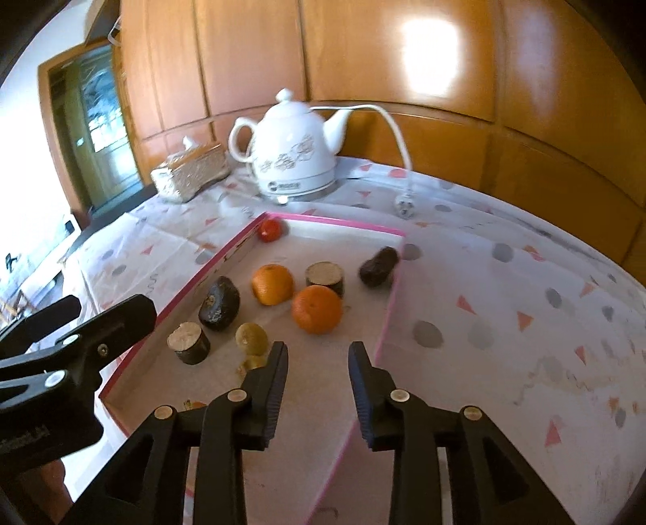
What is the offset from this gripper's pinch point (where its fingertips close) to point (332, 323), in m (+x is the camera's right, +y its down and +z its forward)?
(0.011, -0.003, 0.064)

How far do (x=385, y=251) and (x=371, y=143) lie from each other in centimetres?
32.3

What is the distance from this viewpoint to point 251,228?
30.3 cm

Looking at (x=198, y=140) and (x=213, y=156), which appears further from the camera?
(x=198, y=140)

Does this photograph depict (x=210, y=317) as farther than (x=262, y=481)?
Yes

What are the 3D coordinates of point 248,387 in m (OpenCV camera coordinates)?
(-0.025, 0.039, 0.083)

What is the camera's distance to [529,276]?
0.778 ft

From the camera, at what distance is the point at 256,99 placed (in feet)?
1.604

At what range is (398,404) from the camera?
0.072 m

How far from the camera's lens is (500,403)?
0.466 ft

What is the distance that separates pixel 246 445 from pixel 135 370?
6.98 inches

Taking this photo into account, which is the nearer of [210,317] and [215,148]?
[210,317]

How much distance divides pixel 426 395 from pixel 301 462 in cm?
10.1

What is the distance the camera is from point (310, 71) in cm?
38.3

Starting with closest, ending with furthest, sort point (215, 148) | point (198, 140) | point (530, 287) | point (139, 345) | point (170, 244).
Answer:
point (139, 345) < point (530, 287) < point (170, 244) < point (215, 148) < point (198, 140)

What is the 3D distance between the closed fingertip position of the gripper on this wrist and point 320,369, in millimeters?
61

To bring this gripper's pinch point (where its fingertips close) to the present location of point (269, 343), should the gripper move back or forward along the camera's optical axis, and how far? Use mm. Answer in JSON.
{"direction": "forward", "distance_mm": 72}

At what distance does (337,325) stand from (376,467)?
121 mm

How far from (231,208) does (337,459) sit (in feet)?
1.321

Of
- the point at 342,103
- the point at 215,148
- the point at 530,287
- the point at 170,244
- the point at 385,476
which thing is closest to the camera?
the point at 385,476

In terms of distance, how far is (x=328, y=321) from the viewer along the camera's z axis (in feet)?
0.623

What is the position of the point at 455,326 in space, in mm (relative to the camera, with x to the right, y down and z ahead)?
(126, 41, 201)

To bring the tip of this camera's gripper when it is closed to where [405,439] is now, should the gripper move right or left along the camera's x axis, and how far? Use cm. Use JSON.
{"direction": "right", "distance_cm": 2.4}

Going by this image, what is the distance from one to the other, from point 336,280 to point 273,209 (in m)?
0.227

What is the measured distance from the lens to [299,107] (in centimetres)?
33.4

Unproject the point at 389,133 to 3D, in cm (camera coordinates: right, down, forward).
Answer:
(13.5, -28.0, 39.7)

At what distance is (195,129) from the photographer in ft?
2.163
